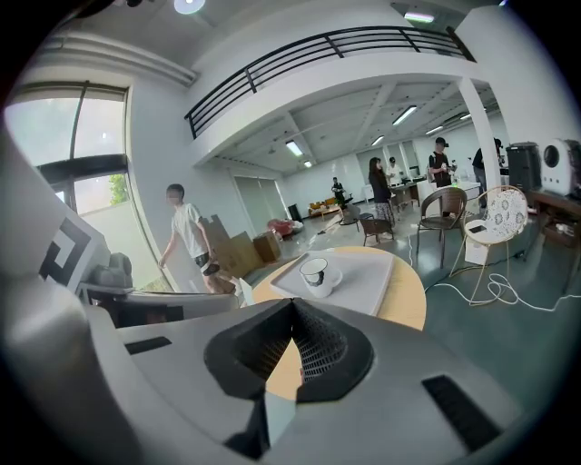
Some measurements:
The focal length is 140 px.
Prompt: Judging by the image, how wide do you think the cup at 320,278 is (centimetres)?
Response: 10.4 cm

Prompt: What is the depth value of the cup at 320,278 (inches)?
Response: 12.8 in

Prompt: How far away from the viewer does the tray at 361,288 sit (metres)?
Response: 0.331 m

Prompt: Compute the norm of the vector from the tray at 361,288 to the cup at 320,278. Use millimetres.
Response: 125 mm

